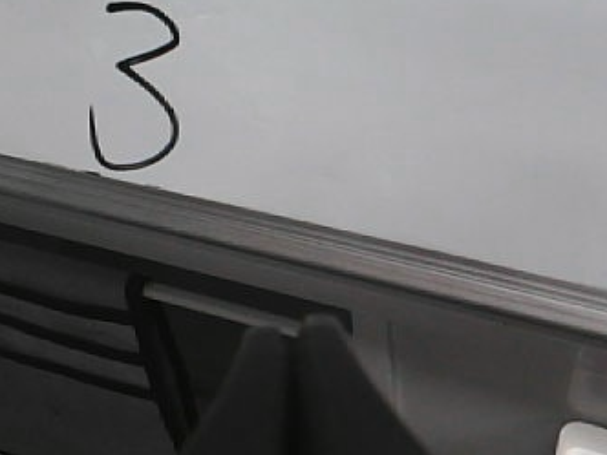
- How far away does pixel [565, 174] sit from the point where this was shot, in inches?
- 13.7 in
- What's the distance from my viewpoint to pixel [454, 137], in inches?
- 14.2 in
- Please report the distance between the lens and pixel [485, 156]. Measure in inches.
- 14.1 in
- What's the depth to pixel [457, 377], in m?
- 0.478 m
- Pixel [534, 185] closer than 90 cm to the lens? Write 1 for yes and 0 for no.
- 1
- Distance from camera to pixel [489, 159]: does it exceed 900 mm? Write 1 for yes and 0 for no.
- 0
